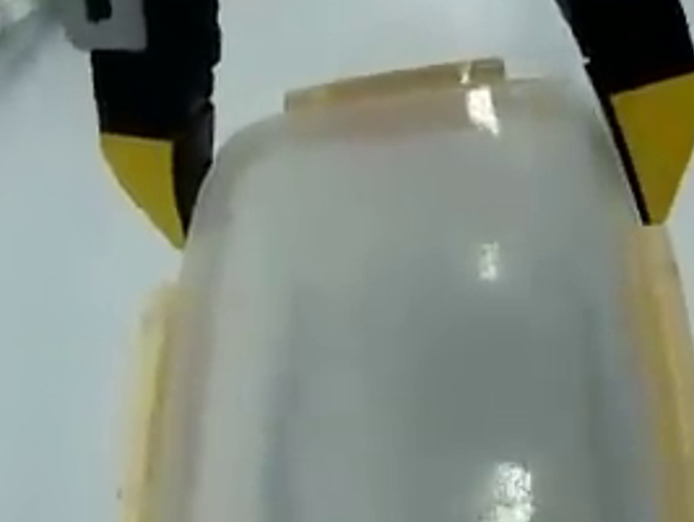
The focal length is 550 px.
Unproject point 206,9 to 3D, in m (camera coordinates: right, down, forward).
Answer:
(-0.034, -0.060, 0.118)

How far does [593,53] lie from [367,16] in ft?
0.775

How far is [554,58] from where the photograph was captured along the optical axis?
0.245 metres

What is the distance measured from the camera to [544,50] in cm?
25.0

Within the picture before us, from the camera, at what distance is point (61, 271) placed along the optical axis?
27.0 cm

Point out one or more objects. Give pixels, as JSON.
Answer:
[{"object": "container", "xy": [422, 476]}]

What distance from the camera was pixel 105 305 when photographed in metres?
0.243

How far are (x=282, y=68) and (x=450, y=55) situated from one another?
9.4cm

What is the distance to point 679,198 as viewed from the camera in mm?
184

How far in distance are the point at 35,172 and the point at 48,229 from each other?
77mm

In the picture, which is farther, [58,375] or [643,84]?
[58,375]

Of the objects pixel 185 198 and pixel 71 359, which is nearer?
pixel 185 198

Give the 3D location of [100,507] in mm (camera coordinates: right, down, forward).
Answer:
(-102, 91, 188)

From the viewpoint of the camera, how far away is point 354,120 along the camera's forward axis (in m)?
0.148

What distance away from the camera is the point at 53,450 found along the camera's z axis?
210 mm

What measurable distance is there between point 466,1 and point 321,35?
85mm

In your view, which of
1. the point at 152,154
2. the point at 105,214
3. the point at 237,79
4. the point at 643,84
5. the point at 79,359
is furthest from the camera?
the point at 237,79

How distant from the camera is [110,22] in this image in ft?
0.354
